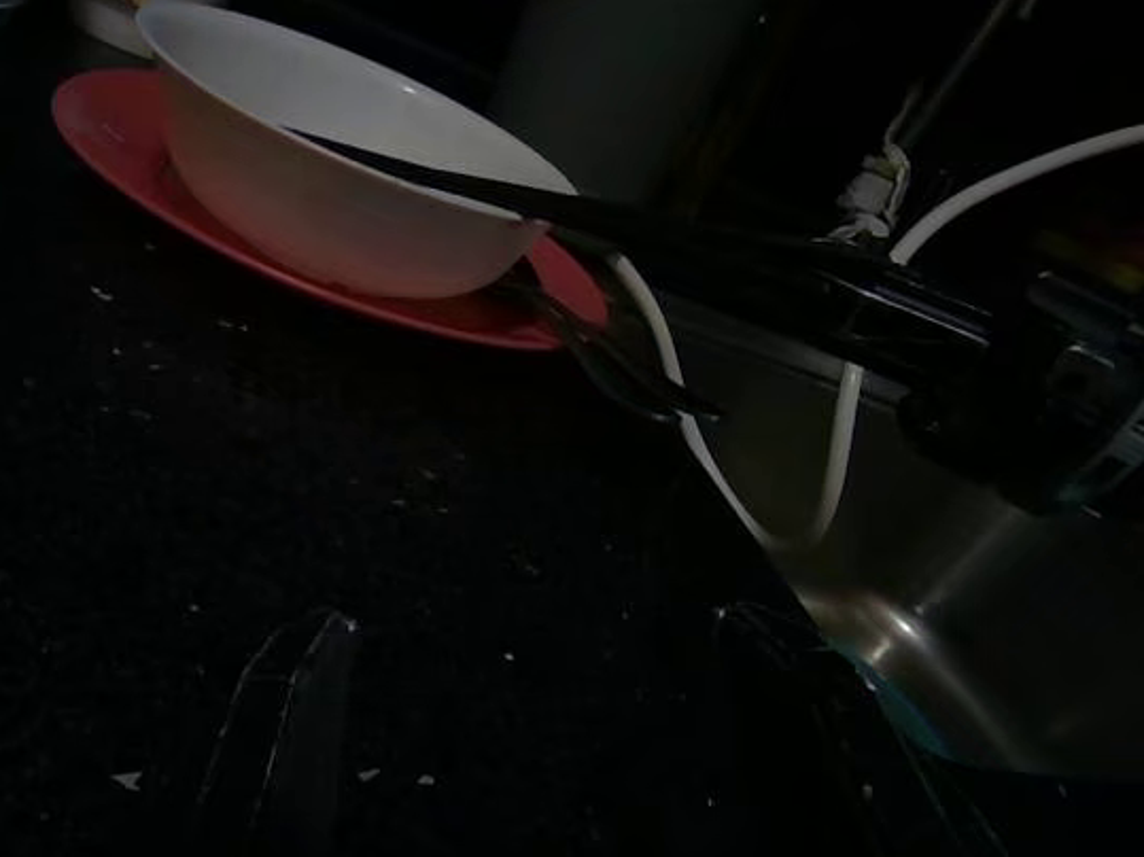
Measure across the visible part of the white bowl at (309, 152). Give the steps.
True span ≈ 11.9 cm
Opposite edges: (163, 80), (518, 257)
Span in the image = √((518 − 163)² + (257 − 80)²) = 397 px
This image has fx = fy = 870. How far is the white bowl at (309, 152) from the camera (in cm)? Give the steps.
Distance from the camera = focal length × true span ÷ span in the image = 870 × 11.9 ÷ 397 = 26.1 cm
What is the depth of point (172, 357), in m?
0.225
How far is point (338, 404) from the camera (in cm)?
24.1
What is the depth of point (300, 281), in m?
0.252
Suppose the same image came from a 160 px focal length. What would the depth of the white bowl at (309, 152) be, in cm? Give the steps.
Distance from the camera = focal length × true span ÷ span in the image = 160 × 11.9 ÷ 397 = 4.8 cm
